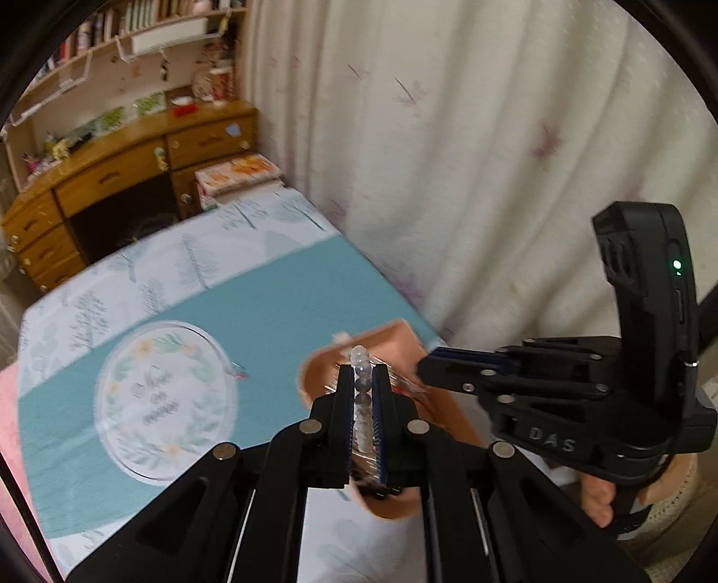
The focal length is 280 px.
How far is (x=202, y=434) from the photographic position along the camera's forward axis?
22.9 cm

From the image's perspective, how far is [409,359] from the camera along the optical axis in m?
0.306

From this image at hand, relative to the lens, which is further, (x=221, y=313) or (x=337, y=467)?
(x=221, y=313)

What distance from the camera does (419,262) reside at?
53.2 centimetres

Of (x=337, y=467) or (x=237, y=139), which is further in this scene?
(x=237, y=139)

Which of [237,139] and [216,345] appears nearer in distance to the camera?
[216,345]

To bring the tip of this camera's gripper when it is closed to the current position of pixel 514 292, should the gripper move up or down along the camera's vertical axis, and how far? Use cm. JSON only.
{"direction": "up", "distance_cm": 4.7}

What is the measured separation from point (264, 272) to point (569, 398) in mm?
373

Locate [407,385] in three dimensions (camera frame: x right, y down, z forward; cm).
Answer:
(5.4, 8.8, 28.9)

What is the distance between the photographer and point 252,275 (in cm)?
36.7

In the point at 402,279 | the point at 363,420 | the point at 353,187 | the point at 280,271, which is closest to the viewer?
the point at 363,420

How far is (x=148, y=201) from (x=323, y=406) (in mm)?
1122

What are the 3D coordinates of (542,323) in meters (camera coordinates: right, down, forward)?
(0.210, 0.022, 0.262)

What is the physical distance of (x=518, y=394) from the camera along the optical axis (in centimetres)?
10.6

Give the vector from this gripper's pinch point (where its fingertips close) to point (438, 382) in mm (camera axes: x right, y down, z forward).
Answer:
(47, 11, 21)

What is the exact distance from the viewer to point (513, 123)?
8.48 inches

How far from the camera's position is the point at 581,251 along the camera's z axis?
0.650ft

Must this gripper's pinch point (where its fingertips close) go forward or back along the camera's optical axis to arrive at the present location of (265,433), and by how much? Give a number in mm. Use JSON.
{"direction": "forward", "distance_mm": 114}

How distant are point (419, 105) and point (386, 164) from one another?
4.60 inches

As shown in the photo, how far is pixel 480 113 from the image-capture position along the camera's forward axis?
26.9 cm

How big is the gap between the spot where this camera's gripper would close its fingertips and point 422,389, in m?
0.176

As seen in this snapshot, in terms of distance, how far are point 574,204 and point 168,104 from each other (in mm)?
1583

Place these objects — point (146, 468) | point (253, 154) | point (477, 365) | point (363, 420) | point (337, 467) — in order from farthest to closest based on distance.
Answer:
point (253, 154) > point (146, 468) > point (477, 365) > point (363, 420) > point (337, 467)

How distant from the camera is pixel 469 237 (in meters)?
0.324

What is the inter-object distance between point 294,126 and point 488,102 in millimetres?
680

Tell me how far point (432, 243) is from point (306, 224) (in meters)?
0.225

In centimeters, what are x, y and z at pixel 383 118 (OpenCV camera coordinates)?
(4.0, -28.3, 34.9)
